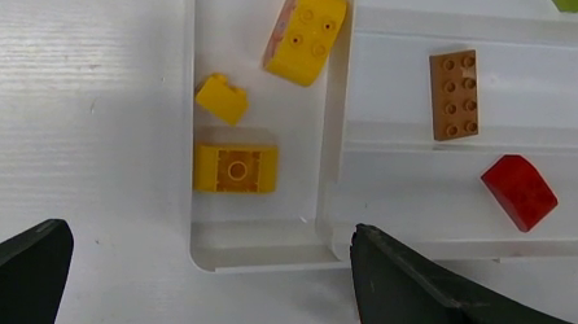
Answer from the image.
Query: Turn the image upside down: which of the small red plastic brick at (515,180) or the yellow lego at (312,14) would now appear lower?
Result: the yellow lego
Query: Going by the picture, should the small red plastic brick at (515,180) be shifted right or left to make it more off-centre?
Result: right
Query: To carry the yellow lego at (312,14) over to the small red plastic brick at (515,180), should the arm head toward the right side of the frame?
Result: yes
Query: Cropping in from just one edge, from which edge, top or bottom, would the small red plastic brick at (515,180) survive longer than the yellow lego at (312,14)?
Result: top
